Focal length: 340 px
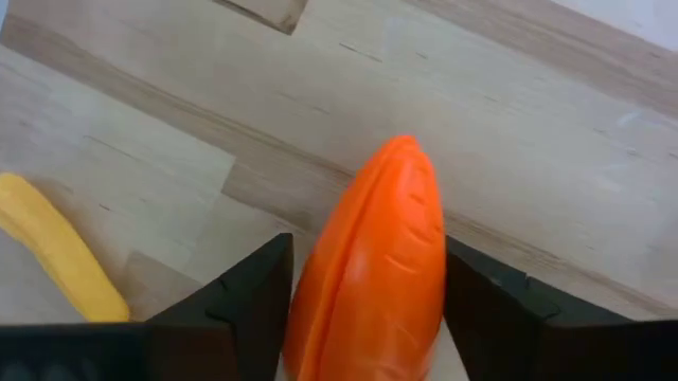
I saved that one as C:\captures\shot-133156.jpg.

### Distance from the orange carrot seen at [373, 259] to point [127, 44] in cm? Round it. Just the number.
11

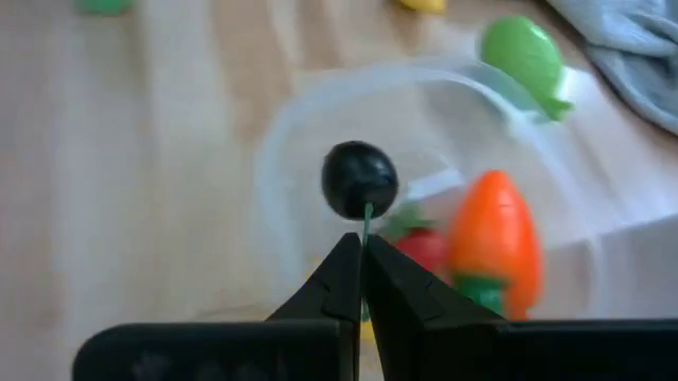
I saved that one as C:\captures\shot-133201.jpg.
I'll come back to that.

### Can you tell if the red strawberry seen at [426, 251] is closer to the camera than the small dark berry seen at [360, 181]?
No.

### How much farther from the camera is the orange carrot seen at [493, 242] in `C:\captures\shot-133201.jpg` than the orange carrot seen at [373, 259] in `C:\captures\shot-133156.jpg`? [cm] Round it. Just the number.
9

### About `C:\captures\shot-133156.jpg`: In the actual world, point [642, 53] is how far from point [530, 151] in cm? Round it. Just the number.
5

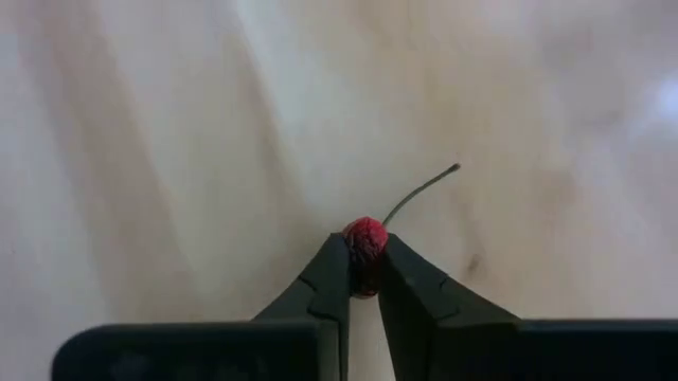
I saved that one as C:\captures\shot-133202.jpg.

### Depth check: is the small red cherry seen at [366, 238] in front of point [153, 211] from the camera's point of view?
Yes.

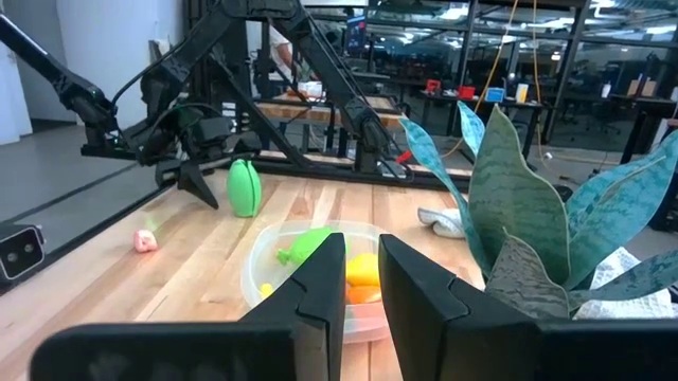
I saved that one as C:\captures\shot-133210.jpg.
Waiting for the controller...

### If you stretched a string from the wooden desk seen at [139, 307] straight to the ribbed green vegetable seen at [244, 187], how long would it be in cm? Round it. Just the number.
22

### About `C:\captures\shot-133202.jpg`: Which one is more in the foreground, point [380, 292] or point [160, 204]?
point [380, 292]

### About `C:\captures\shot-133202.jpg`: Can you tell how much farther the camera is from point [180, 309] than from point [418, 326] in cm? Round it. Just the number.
5

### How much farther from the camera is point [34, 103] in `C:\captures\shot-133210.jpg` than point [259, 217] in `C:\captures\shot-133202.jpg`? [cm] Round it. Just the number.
359

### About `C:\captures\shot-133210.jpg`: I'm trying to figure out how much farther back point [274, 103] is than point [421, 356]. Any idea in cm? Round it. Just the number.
177

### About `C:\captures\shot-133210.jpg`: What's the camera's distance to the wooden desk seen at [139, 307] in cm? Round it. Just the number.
34

